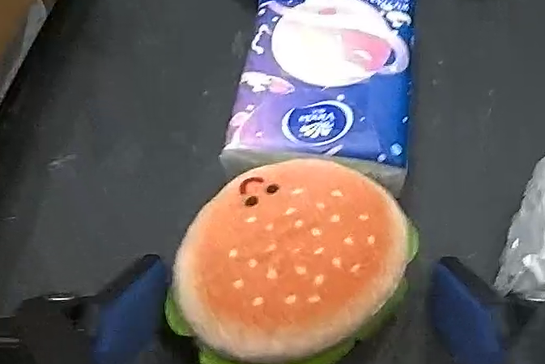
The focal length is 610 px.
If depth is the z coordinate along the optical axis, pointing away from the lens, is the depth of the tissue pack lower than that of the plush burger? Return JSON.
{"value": "no"}
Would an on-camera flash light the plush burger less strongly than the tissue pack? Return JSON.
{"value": "no"}
